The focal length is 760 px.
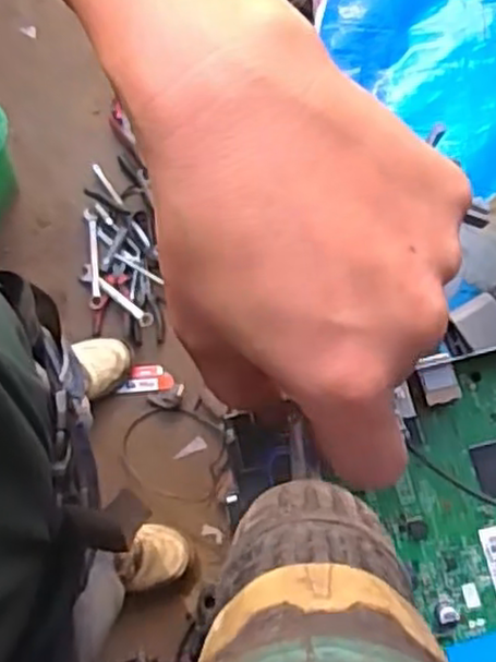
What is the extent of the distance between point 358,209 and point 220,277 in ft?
0.134

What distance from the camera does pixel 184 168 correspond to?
198 millimetres

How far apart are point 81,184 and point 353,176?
131.3 centimetres

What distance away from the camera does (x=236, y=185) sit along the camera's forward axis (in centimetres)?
19.5

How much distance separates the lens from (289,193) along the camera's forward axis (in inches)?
7.67

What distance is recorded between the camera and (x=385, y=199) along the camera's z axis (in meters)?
0.206

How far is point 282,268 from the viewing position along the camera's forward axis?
19.7cm

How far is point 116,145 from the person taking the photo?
57.44 inches

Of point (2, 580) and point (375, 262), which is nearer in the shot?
point (375, 262)

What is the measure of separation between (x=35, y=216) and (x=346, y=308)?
133.8 centimetres

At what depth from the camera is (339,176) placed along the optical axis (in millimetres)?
200

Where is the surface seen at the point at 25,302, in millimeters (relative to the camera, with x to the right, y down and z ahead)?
(-158, -21, 540)

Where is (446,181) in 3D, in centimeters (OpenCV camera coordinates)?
(5.7, -4.4, 21.9)

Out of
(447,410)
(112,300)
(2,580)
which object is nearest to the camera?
(447,410)

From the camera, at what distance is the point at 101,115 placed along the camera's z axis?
146.5 cm

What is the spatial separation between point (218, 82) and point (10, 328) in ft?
1.105

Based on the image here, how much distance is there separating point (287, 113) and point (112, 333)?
4.061ft

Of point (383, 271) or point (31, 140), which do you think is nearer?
point (383, 271)

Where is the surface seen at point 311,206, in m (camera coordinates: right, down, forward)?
(0.016, -0.033, 0.197)

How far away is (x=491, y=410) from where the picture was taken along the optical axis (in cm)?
28.1

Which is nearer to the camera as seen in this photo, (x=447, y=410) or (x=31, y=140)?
(x=447, y=410)

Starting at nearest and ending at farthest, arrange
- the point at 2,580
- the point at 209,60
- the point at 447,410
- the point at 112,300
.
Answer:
the point at 209,60 → the point at 447,410 → the point at 2,580 → the point at 112,300
